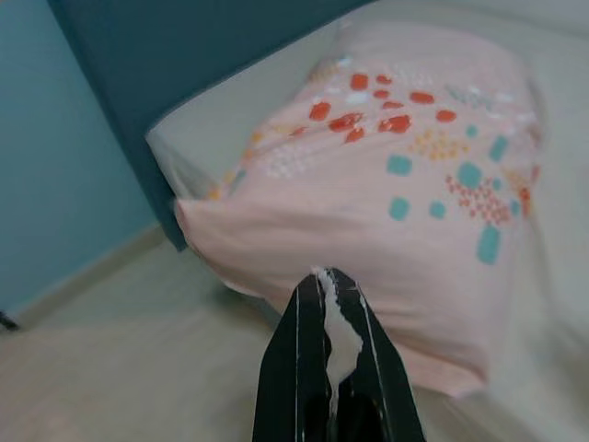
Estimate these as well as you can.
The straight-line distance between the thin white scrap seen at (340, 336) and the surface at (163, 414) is 89.2 cm.
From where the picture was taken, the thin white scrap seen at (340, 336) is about 7.7 cm away.
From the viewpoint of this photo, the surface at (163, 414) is 81.3 cm away.
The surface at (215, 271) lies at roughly 49.0 cm from the camera.
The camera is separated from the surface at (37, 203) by 82.2 cm.
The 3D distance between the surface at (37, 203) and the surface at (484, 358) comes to 90.5 cm.
